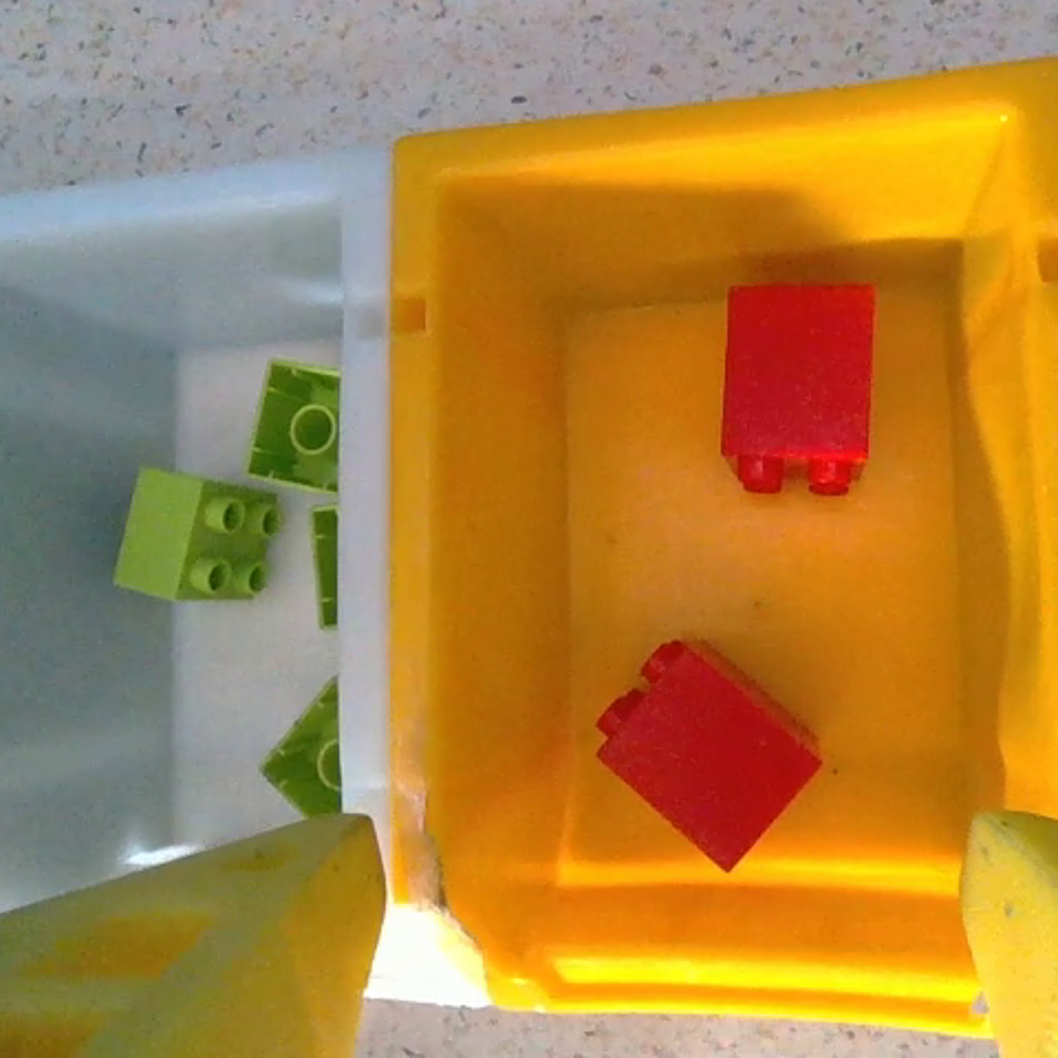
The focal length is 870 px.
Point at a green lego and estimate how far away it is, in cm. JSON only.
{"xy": [197, 538], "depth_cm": 22.0}
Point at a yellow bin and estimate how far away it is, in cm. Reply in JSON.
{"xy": [922, 616], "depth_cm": 21.0}
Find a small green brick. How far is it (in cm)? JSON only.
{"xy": [305, 765], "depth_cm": 21.5}
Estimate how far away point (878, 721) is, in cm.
21.0
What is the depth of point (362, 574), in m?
0.157
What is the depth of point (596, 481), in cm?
22.6
